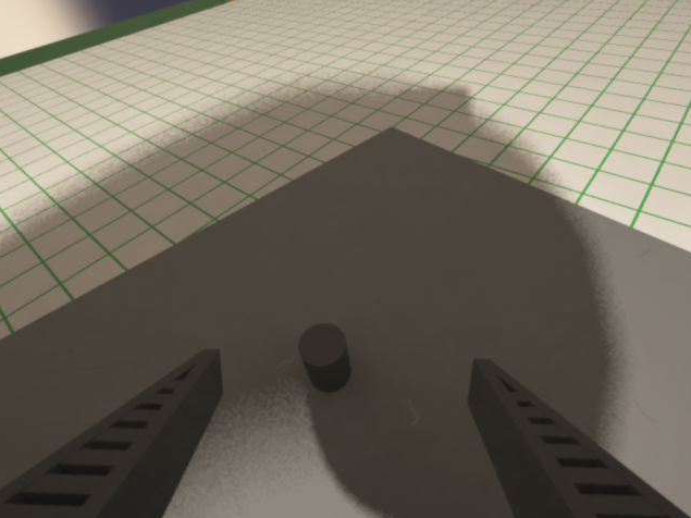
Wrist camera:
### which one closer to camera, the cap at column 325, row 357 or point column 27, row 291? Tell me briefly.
Pretty sure it's the cap at column 325, row 357.

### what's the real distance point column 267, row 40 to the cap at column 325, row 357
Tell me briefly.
They're about 46.8 centimetres apart.

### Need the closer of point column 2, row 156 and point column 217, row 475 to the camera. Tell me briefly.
That's point column 217, row 475.

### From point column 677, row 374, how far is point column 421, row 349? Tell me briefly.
Close to 9.1 centimetres.

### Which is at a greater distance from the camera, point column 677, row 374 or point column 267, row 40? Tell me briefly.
Probably point column 267, row 40.

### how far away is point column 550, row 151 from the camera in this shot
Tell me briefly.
23.4 centimetres, roughly.

